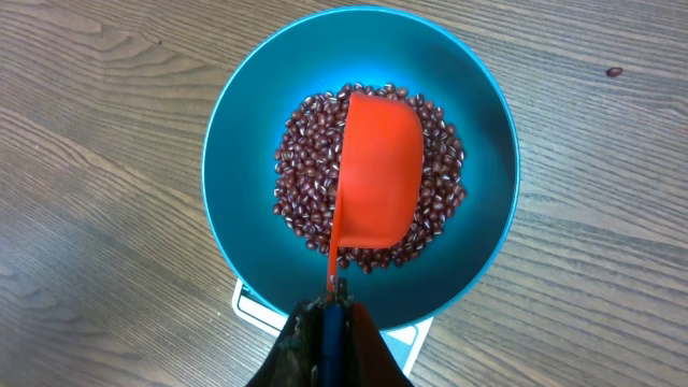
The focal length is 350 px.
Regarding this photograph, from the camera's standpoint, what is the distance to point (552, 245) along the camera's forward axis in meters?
0.244

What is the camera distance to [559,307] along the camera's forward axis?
243 millimetres

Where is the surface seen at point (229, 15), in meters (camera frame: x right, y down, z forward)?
(-0.100, -0.158, 0.311)

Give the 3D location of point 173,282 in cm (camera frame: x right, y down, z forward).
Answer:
(-15.7, 8.4, 32.4)

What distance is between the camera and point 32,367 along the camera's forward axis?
1.213ft

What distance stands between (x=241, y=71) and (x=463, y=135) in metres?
0.135

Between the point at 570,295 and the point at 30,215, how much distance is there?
0.513 m

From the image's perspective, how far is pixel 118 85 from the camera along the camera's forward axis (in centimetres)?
34.1

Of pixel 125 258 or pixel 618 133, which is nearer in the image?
pixel 618 133

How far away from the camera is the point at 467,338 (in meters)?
0.258

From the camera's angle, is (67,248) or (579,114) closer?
(579,114)

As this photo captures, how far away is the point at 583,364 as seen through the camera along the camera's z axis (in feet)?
0.783

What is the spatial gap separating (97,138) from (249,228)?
0.794 feet

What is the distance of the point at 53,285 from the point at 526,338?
451 mm

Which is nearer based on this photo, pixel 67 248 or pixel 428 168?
pixel 428 168

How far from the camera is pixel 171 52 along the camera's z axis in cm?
32.6

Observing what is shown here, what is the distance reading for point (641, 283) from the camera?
0.755 feet

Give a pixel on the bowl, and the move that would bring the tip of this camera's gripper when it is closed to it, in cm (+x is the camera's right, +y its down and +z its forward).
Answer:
(231,140), offset (-6.6, -6.6, 11.7)

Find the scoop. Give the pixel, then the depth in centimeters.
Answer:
(376,172), 11.9 centimeters
